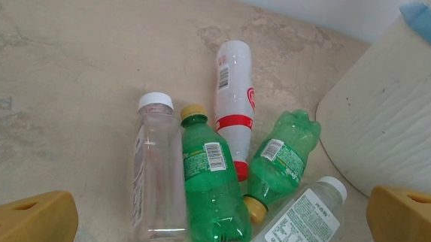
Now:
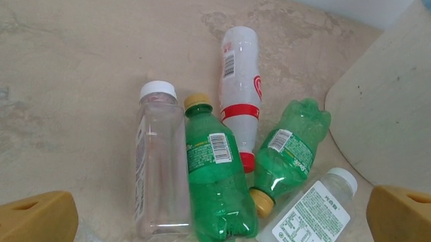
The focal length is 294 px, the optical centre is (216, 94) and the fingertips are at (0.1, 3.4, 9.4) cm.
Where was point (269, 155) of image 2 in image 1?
[262, 163]
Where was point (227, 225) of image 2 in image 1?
[221, 230]
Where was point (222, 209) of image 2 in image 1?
[216, 215]
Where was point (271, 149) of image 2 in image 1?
[263, 158]
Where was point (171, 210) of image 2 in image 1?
[168, 216]
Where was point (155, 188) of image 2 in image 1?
[153, 195]
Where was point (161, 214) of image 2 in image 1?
[158, 220]
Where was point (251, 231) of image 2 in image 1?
[245, 237]
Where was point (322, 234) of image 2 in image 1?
[313, 240]
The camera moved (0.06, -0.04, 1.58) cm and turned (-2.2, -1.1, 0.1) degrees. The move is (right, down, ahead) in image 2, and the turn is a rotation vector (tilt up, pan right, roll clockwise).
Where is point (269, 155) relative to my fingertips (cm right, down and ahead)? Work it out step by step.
Match in image 1: (262, 163)
Lens distortion: small
With the camera's turn undone = (262, 163) rotated by (2.2, 1.1, -0.1) degrees = (268, 151)
Shift in y = 151 − 155 = -4 px, too small to triangulate
Depth ≈ 32.8 cm
Right of the camera = (x − centre x) × depth / focal length = (269 − 216) × 32.8 / 294 = 5.9 cm
Down from the camera = (y − centre y) × depth / focal length = (155 − 94) × 32.8 / 294 = 6.8 cm
Offset = (right, down, depth) − fingertips = (5.9, 6.8, 32.8) − (0.1, 3.4, 9.4) = (5.8, 3.4, 23.4) cm
Between the fingers? no
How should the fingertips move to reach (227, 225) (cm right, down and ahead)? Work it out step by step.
Match in image 1: (221, 230)
Lens distortion: small
With the camera's turn undone = (221, 230) rotated by (2.2, 1.1, -0.1) degrees = (227, 217)
Shift in y = 217 − 225 = -8 px, too small to triangulate
Depth ≈ 25.7 cm
Right of the camera = (x − centre x) × depth / focal length = (227 − 216) × 25.7 / 294 = 1.0 cm
Down from the camera = (y − centre y) × depth / focal length = (225 − 94) × 25.7 / 294 = 11.5 cm
Offset = (right, down, depth) − fingertips = (1.0, 11.5, 25.7) − (0.1, 3.4, 9.4) = (0.9, 8.1, 16.3) cm
Between the fingers? no
